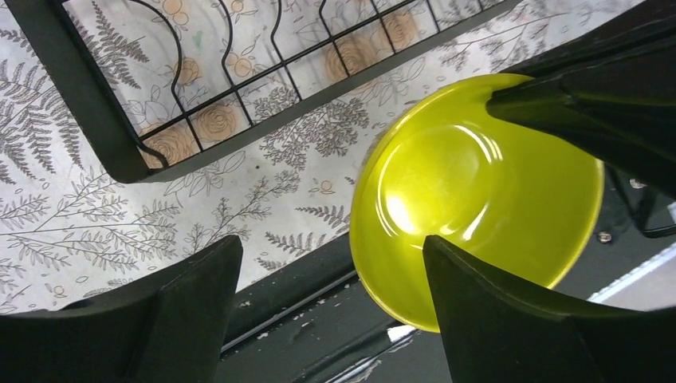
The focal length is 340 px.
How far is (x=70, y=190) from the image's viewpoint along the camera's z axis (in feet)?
0.760

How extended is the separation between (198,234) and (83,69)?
0.399ft

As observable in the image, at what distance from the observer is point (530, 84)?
0.122 meters

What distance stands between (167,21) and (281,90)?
0.088 meters

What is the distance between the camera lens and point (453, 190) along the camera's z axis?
17.5 cm

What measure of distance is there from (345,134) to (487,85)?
0.136m

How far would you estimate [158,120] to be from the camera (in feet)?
0.773

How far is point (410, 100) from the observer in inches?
10.14

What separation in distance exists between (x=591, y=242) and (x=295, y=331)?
0.826 feet

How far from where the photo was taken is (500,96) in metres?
0.136

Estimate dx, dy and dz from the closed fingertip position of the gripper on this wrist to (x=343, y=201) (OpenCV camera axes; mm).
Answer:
(5, -14, 108)

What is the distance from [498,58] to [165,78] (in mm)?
246

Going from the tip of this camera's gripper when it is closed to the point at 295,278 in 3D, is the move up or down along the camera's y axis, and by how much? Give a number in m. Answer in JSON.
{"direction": "down", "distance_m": 0.044}

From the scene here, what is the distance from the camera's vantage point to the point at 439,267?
12.9 centimetres

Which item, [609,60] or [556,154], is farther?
[556,154]

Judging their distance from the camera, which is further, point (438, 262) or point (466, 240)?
point (466, 240)

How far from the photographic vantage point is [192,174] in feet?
0.792

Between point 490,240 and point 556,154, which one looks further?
point 490,240

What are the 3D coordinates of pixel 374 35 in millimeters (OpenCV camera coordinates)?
(25, -117, 250)

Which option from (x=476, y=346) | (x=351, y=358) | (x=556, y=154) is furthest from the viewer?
(x=351, y=358)

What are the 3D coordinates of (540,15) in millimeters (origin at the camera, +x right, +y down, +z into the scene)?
(158, -141, 265)

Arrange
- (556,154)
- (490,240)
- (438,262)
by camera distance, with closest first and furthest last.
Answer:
(438,262) < (556,154) < (490,240)

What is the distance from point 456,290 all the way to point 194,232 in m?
0.195

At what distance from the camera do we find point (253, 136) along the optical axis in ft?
0.787

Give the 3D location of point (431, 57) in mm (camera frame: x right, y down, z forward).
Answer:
(69, -103, 257)

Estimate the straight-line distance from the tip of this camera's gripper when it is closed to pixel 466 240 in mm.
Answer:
77

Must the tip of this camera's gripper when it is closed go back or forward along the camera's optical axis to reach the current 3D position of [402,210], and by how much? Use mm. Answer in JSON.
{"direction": "forward", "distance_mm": 25}
